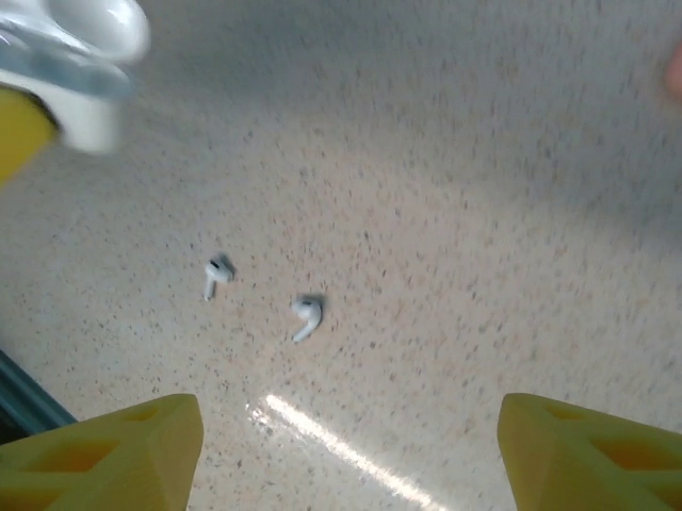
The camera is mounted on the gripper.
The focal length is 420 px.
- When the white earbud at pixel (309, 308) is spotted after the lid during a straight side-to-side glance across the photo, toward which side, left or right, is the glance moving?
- right
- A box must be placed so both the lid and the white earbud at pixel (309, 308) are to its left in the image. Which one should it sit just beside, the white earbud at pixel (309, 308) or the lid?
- the white earbud
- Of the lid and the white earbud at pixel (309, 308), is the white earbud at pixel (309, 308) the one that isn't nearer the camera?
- yes
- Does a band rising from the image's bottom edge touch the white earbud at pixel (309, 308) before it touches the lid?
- yes
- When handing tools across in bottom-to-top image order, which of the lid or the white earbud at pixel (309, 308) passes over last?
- the lid
